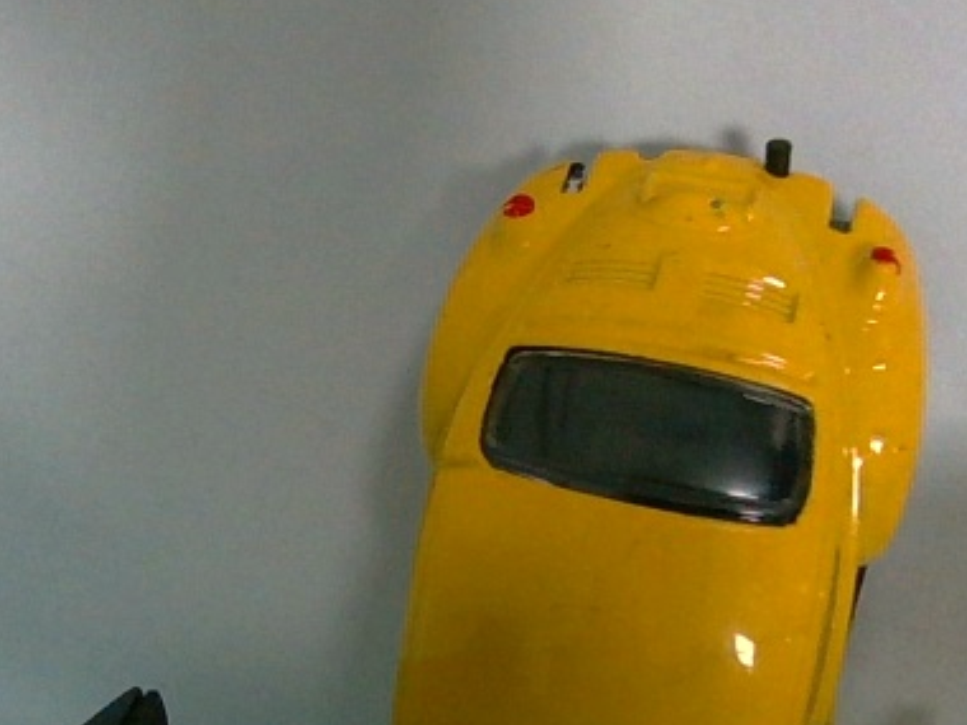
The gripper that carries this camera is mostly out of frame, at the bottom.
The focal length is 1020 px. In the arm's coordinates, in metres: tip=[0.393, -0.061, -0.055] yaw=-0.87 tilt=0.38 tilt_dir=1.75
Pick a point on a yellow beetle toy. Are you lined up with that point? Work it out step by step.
Yellow beetle toy: at (660, 619)
Spot straight below the gripper: (556, 696)
Gap right in the image ≈ 0.011 m
Gap up in the image ≈ 0.018 m
Image right, in the arm's axes = (cos(yaw), sin(yaw)) = (cos(-0.87), sin(-0.87)) = (0.645, -0.764)
Image up, in the arm's axes = (-sin(yaw), cos(yaw)) = (0.764, 0.645)
Move = gap right * image right + gap up * image up = 0.011 * (0.645, -0.764) + 0.018 * (0.764, 0.645) = (0.021, 0.003) m
Goal = tip + move = (0.393, -0.061) + (0.021, 0.003) = (0.414, -0.058) m
Distance to move = sqrt(0.021^2 + 0.003^2) = 0.021 m
Lined up (within 0.02 m)? 0.021 >= 0.02, so no
